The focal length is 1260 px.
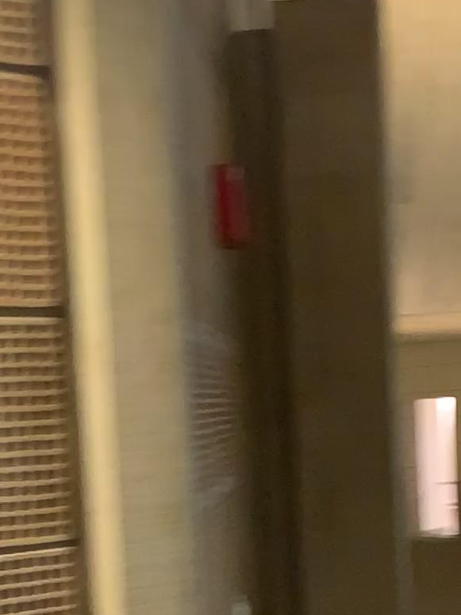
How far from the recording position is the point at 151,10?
1540 millimetres

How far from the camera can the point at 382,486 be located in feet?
8.32

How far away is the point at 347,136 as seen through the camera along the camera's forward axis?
2.56 metres

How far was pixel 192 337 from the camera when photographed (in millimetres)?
2244

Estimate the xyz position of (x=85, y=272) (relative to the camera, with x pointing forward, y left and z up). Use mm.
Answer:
(1410, 157, 36)

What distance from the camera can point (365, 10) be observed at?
266 cm

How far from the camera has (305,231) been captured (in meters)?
2.56

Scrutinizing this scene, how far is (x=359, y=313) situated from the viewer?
2544 millimetres

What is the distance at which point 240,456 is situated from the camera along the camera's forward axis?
2581 mm

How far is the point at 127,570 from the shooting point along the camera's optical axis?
1.39 m
